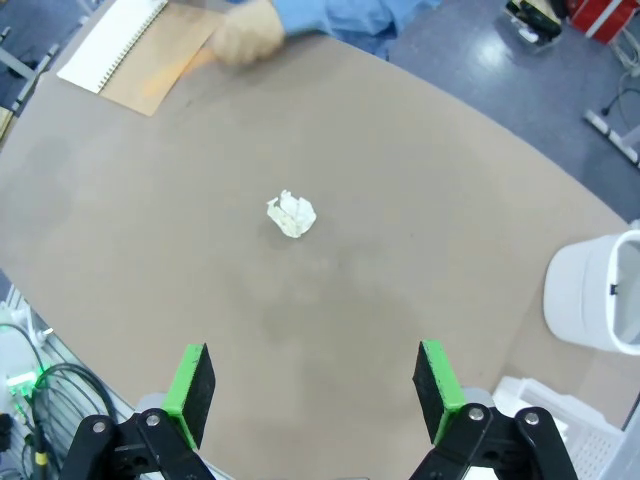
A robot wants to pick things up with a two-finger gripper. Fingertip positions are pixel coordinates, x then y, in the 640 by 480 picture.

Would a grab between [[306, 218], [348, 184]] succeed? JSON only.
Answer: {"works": false, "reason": "finger_hits_object"}

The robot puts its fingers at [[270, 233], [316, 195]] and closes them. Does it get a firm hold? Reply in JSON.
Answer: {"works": true}

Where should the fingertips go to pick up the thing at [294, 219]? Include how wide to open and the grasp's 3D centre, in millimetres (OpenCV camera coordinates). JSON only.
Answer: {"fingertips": [[270, 230], [315, 199]], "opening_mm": 66, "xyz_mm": [-34, -40, 437]}

